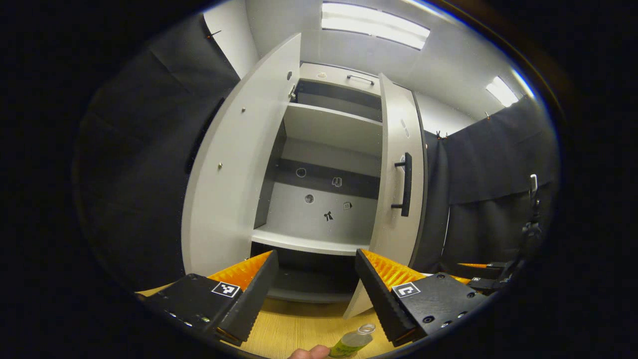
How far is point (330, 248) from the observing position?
39.5 centimetres

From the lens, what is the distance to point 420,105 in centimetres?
144.5

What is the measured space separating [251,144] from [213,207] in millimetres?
137

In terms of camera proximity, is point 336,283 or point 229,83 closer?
point 336,283

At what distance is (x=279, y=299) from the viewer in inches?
12.71

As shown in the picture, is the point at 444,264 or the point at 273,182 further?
the point at 444,264

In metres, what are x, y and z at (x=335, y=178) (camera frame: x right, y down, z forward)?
(0.055, -0.021, 0.678)

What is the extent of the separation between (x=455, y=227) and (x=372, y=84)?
132.0 centimetres

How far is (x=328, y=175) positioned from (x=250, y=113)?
1.634 ft

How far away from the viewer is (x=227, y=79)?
0.698 m

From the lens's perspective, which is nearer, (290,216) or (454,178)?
(290,216)

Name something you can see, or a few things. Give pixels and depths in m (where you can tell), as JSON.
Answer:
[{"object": "shelves", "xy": [309, 244], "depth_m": 0.405}, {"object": "small clear bottle", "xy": [353, 340]}]

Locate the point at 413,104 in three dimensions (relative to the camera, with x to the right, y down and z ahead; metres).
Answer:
(0.360, -0.347, 0.490)

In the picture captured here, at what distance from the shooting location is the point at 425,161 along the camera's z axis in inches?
17.60

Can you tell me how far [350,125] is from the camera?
20.30 inches

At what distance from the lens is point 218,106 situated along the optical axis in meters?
0.767

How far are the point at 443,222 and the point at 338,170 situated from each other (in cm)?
111.1

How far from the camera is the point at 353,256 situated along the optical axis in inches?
24.44
